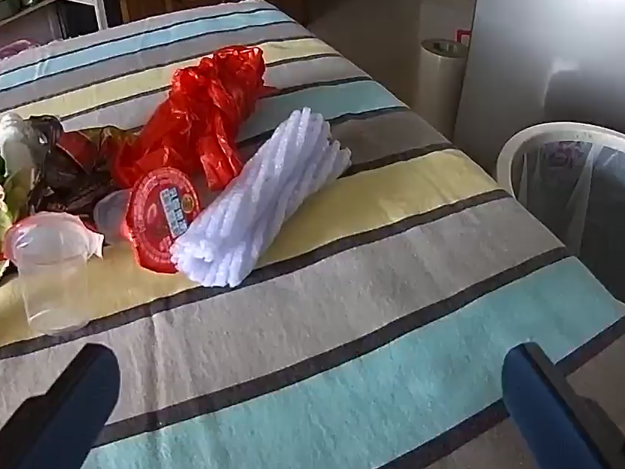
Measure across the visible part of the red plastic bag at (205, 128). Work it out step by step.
Physical span ≈ 4.9 cm
Edge pixels: (165, 99), (238, 152)
Apparent span = sqrt((238 - 165)^2 + (152 - 99)^2) = 90 px
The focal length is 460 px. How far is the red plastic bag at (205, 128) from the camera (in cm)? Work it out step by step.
Distance = focal length * physical span / apparent span = 460 * 4.9 / 90 = 25.0 cm
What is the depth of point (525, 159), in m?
0.37
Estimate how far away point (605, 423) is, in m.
0.07
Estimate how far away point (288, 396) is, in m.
0.16
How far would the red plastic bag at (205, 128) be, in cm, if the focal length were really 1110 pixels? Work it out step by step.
Distance = focal length * physical span / apparent span = 1110 * 4.9 / 90 = 60.4 cm
